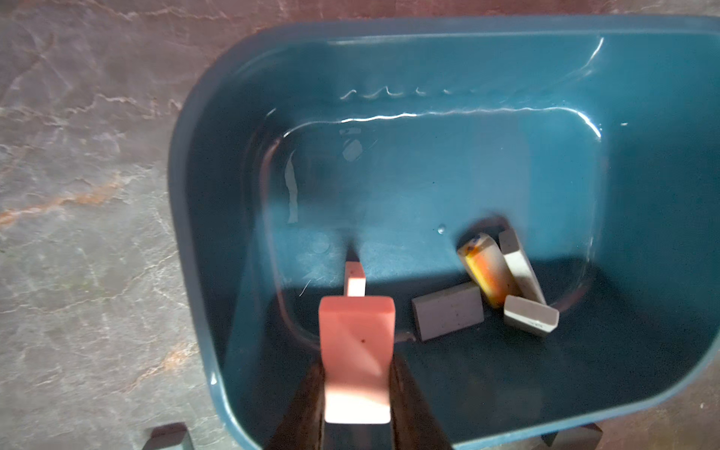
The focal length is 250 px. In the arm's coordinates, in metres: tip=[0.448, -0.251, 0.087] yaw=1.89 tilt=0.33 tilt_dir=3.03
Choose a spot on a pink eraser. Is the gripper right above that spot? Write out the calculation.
Pink eraser: pixel (356, 342)
Going straight down, the gripper lands at: (357, 366)
Offset right in the image ≈ -0.002 m
Offset up in the image ≈ 0.014 m
Image right, in the arm's axes = (cos(yaw), sin(yaw)) = (cos(1.89), sin(1.89)) = (-0.314, 0.949)
Image up, in the arm's axes = (-sin(yaw), cos(yaw)) = (-0.949, -0.314)
Move = offset right · image right + offset up · image up = -0.002 · (-0.314, 0.949) + 0.014 · (-0.949, -0.314) = (-0.013, -0.006) m
New position = tip + move = (0.448, -0.251) + (-0.013, -0.006) = (0.435, -0.257) m
Length of the move = √((-0.013)² + (-0.006)²) = 0.014 m
Lined up (within 0.02 m)? 0.014 < 0.02, so yes
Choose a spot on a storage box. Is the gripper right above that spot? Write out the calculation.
Storage box: pixel (643, 155)
Going straight down, the gripper lands at: (357, 366)
Offset right in the image ≈ 0.175 m
Offset up in the image ≈ 0.077 m
Image right, in the arm's axes = (cos(yaw), sin(yaw)) = (cos(1.89), sin(1.89)) = (-0.314, 0.949)
Image up, in the arm's axes = (-sin(yaw), cos(yaw)) = (-0.949, -0.314)
Move = offset right · image right + offset up · image up = 0.175 · (-0.314, 0.949) + 0.077 · (-0.949, -0.314) = (-0.128, 0.142) m
New position = tip + move = (0.448, -0.251) + (-0.128, 0.142) = (0.320, -0.109) m
Length of the move = √((-0.128)² + 0.142²) = 0.191 m
Lined up (within 0.02 m)? 0.191 ≥ 0.02, so no
